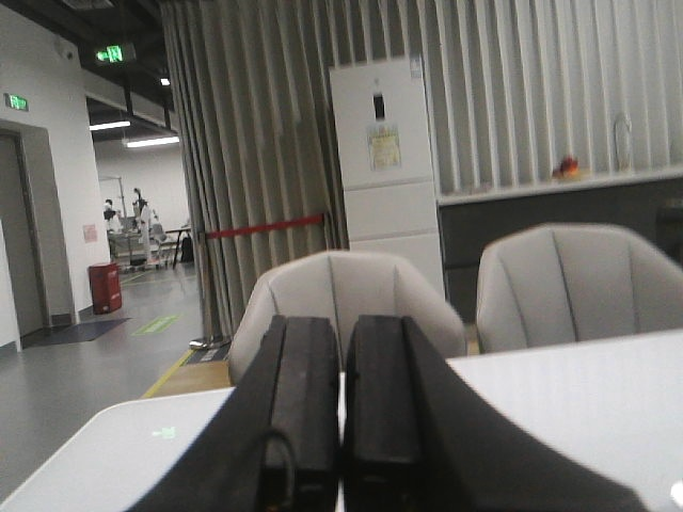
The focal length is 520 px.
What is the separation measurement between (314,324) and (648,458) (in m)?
0.564

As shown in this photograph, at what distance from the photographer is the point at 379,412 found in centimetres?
8.6

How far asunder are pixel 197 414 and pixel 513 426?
2.528 ft

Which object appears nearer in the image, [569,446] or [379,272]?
[569,446]

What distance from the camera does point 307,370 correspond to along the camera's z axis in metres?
0.092

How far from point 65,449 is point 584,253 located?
3.528ft

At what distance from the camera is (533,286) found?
3.884 feet

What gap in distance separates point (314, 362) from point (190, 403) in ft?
2.605

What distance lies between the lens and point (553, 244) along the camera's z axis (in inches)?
48.62

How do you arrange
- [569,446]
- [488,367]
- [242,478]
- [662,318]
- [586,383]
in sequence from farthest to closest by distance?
[662,318]
[488,367]
[586,383]
[569,446]
[242,478]

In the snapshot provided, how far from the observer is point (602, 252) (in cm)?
119.0

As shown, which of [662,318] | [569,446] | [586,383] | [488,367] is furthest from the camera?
[662,318]

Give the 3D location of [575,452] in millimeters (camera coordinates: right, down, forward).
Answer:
(246, 232, 556)

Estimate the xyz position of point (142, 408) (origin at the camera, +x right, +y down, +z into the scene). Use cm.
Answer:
(-31.0, 27.3, 81.8)

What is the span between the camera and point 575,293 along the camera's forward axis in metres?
1.190

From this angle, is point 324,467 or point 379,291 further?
point 379,291

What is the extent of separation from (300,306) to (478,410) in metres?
1.094

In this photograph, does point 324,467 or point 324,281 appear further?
point 324,281

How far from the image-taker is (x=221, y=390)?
33.52 inches

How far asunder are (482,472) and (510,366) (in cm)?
82.1

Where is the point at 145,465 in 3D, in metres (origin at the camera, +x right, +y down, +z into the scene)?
(-0.236, 0.281, 0.634)

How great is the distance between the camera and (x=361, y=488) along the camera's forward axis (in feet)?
0.256

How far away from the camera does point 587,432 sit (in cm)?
59.4
